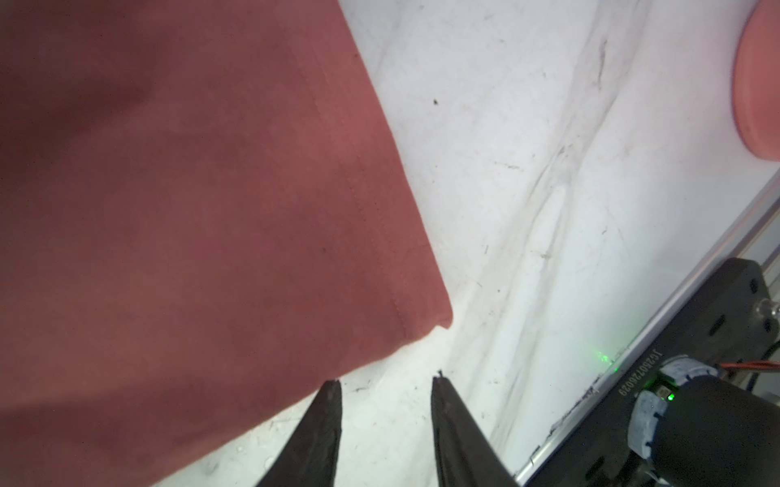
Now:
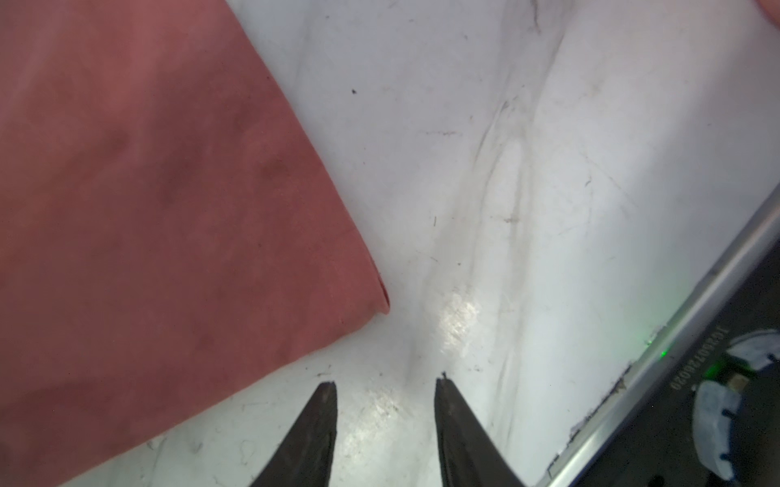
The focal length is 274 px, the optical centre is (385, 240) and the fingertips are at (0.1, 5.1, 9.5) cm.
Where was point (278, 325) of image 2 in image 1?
[336, 335]
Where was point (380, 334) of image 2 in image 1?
[421, 352]
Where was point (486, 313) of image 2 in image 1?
[511, 335]
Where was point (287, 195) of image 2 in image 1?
[360, 198]
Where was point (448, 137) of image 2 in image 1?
[511, 170]
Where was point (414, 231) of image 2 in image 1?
[467, 256]
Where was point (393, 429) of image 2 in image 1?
[418, 435]
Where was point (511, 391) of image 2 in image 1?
[517, 399]
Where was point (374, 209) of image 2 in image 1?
[435, 230]
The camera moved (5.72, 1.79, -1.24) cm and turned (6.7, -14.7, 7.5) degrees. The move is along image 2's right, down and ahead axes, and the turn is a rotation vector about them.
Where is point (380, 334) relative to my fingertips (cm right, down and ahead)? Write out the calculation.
Same point in image 1: (421, 352)
Lens distortion: small
Corrected for the turn = (421, 352) rotated by (-6.7, 14.7, -7.5) degrees = (521, 391)
Parallax in x = 521 - 380 = 141 px
Pixels from centre = 521 - 385 = 136 px
Depth = (focal length · move right - pixels from centre · move ahead) / parallax = (274 · 5.72 - 136 · (-1.24)) / 141 = (1567.28 - (-168.64)) / 141 = 1735.92 / 141 = 12.3 cm
Right of the camera ≈ -0.2 cm
Down from the camera ≈ 4.0 cm
Offset = (right, down, depth) - fingertips = (-0.2, 4.0, 12.3) - (0.1, 5.1, 9.5) = (-0.3, -1.1, 2.8) cm
Is that point where the fingertips would close? no
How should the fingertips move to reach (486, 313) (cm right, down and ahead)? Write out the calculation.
Same point in image 1: (511, 335)
Lens distortion: small
Corrected for the turn = (511, 335) rotated by (-6.7, 14.7, -7.5) degrees = (638, 368)
Parallax in x = 638 - 486 = 152 px
Pixels from centre = 638 - 385 = 253 px
Depth = (focal length · move right - pixels from centre · move ahead) / parallax = (274 · 5.72 - 253 · (-1.24)) / 152 = (1567.28 - (-313.72)) / 152 = 1881 / 152 = 12.4 cm
Right of the camera ≈ 4.6 cm
Down from the camera ≈ 3.1 cm
Offset = (right, down, depth) - fingertips = (4.6, 3.1, 12.4) - (0.1, 5.1, 9.5) = (4.5, -2.0, 2.9) cm
Is that point where the fingertips would close? no
